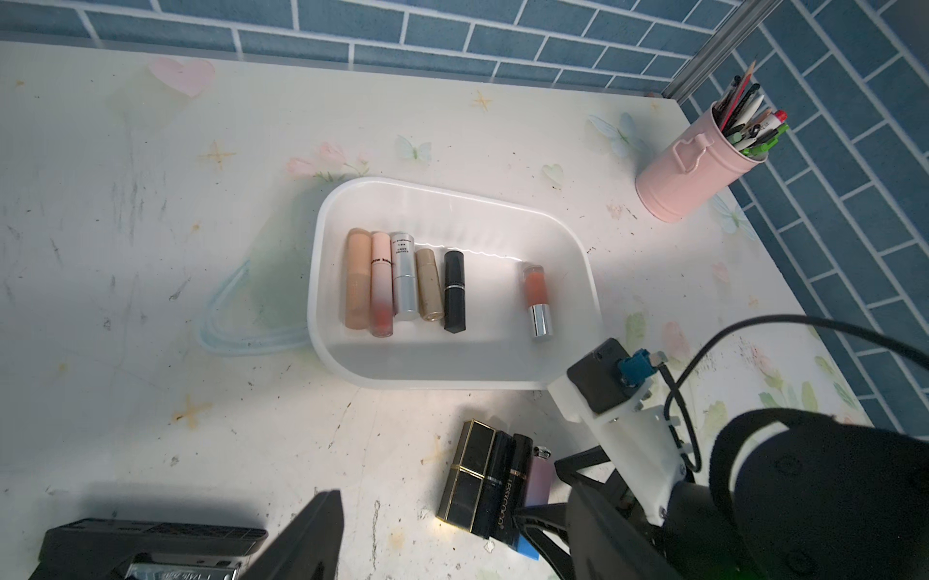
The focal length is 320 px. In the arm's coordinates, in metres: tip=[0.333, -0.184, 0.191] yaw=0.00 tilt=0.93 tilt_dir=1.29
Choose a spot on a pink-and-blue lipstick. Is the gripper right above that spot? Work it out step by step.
Pink-and-blue lipstick: at (537, 482)
Spot straight below the gripper: (375, 474)
Offset right in the picture ≈ 0.135 m
Offset up in the picture ≈ -0.008 m
Picture right, in the arm's axes = (cos(yaw), sin(yaw)) = (cos(0.00), sin(0.00)) = (1.000, 0.000)
Picture up, in the arm's axes = (-sin(yaw), cos(yaw)) = (0.000, 1.000)
Move = offset right · picture right + offset up · picture up = 0.135 · (1.000, 0.000) + (-0.008) · (0.000, 1.000) = (0.135, -0.008) m
New position = tip + move = (0.333, -0.184) + (0.135, -0.008) = (0.468, -0.192) m
Length of the move = √(0.135² + (-0.008)²) = 0.135 m
Lined up (within 0.02 m)? 0.135 ≥ 0.02, so no
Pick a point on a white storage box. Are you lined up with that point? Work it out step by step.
White storage box: at (452, 198)
Spot straight below the gripper: (375, 474)
Offset right in the picture ≈ 0.043 m
Offset up in the picture ≈ 0.215 m
Picture right, in the arm's axes = (cos(yaw), sin(yaw)) = (cos(0.00), sin(0.00)) = (1.000, 0.000)
Picture up, in the arm's axes = (-sin(yaw), cos(yaw)) = (0.000, 1.000)
Move = offset right · picture right + offset up · picture up = 0.043 · (1.000, 0.000) + 0.215 · (0.000, 1.000) = (0.043, 0.215) m
New position = tip + move = (0.333, -0.184) + (0.043, 0.215) = (0.376, 0.031) m
Length of the move = √(0.043² + 0.215²) = 0.219 m
Lined up (within 0.02 m)? 0.219 ≥ 0.02, so no
